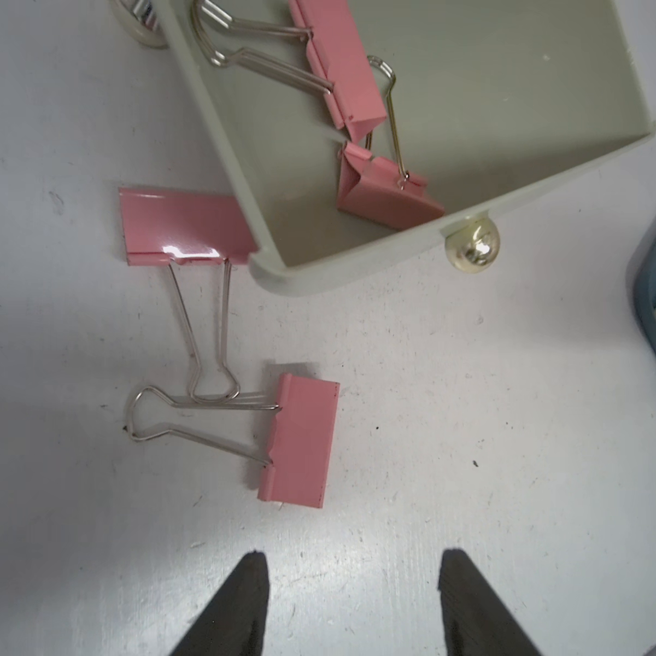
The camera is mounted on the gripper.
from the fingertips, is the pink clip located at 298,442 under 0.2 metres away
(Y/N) Y
